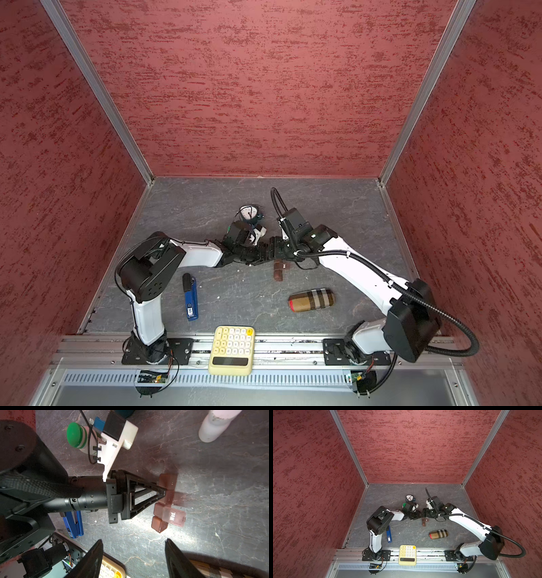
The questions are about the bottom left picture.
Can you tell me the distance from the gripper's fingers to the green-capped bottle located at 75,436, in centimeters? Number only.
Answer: 19.8
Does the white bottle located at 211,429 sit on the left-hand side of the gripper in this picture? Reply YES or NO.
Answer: NO
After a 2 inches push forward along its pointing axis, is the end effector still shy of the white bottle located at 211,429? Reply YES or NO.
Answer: YES
